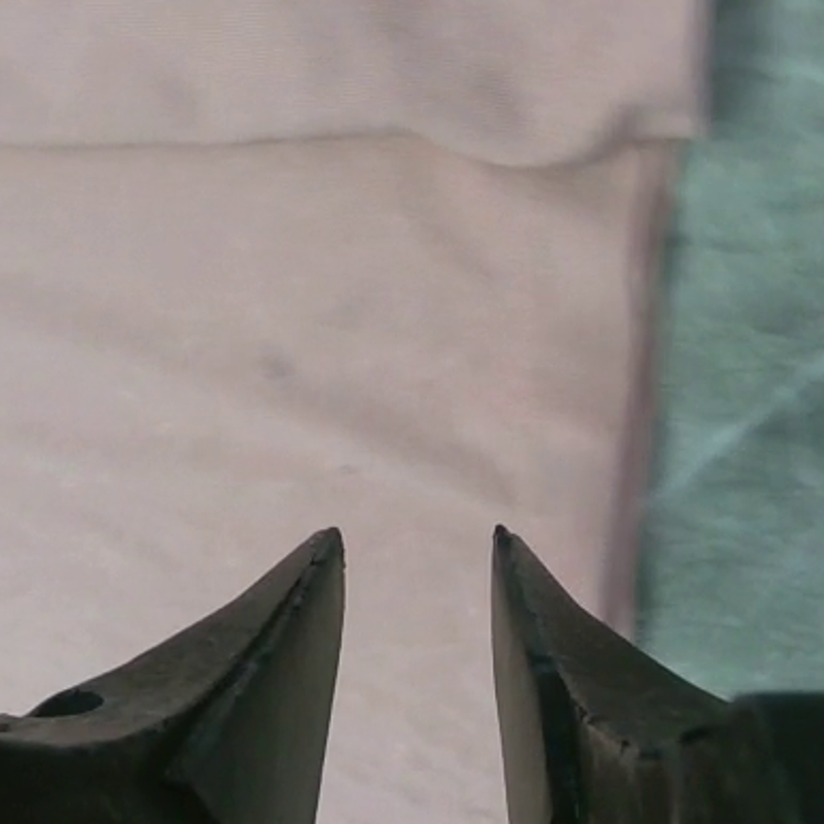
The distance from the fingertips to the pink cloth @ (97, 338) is 126 mm.
